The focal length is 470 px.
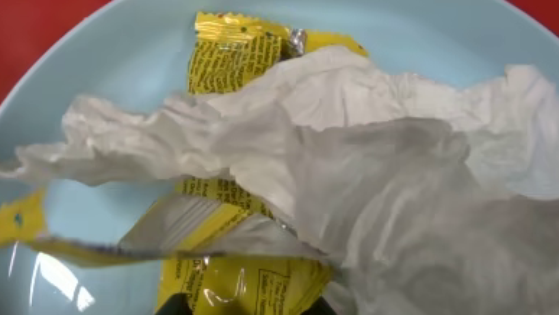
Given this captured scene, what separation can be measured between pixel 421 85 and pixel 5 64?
12.3 centimetres

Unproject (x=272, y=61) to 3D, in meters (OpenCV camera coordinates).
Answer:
(-0.002, -0.027, 0.130)

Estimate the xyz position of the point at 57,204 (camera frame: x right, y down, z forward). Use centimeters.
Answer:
(-6.0, 1.3, 12.3)

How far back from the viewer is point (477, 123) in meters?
0.133

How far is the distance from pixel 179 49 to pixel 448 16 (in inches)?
3.05

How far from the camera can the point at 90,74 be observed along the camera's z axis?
0.405 feet

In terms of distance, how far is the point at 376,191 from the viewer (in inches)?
4.90

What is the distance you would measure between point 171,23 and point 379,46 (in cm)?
6.1

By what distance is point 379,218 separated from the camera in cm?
12.3

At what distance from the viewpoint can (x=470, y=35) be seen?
5.39 inches

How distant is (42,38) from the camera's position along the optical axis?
0.452 ft

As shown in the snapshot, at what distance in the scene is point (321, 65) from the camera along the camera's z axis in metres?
0.134

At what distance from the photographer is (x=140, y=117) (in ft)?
0.412

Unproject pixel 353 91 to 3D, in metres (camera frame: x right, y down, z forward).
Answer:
(0.020, -0.018, 0.132)

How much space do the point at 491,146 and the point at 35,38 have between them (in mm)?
137

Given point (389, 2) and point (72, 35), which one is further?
point (389, 2)

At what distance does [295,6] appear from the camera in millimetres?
137

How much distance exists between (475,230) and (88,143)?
105mm
